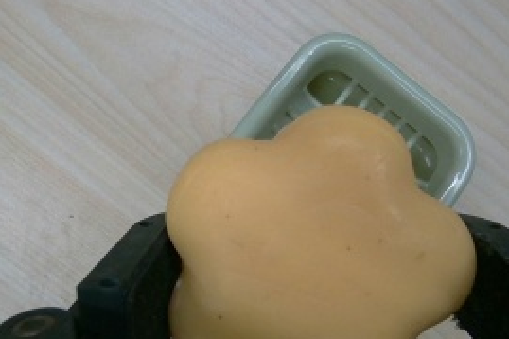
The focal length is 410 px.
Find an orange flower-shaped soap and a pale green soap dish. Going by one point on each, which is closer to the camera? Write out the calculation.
Orange flower-shaped soap: at (330, 256), depth ≈ 7.4 cm
Pale green soap dish: at (337, 72), depth ≈ 16.9 cm
Compare the depths: 7.4 < 16.9
Closer to the camera: orange flower-shaped soap
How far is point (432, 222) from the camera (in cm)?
7.7
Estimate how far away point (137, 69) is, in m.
0.182
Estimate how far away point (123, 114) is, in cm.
18.1
